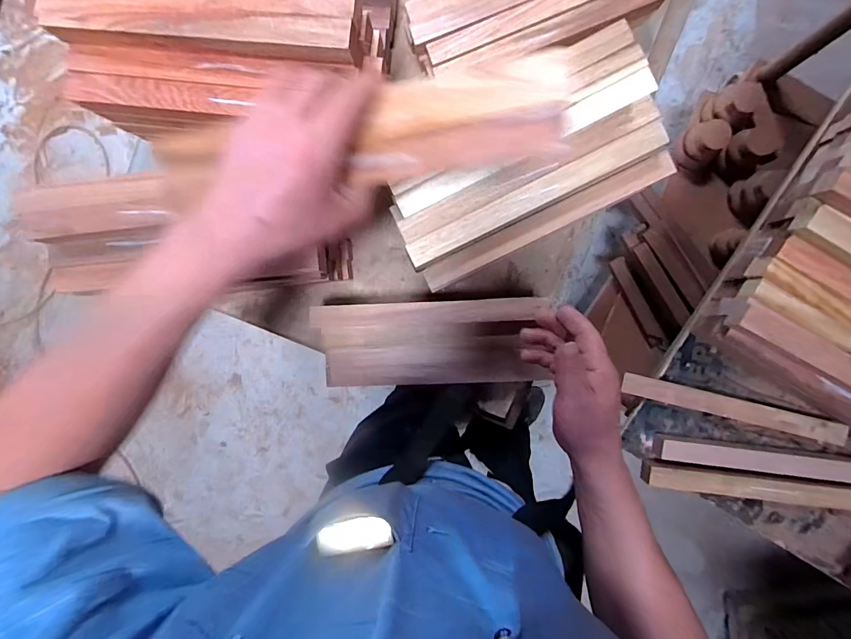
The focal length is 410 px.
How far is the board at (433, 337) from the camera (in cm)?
56.6
